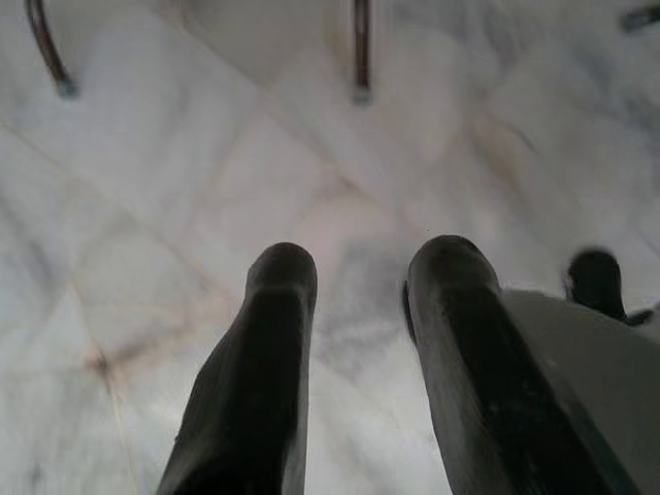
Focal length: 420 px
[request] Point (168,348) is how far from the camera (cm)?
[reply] 62 cm
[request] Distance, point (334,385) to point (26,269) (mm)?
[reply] 492 mm
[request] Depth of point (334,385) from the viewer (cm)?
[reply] 61 cm
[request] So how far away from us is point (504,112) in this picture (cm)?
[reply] 59 cm
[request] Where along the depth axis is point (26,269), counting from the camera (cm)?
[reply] 64 cm
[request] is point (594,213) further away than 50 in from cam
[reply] nope
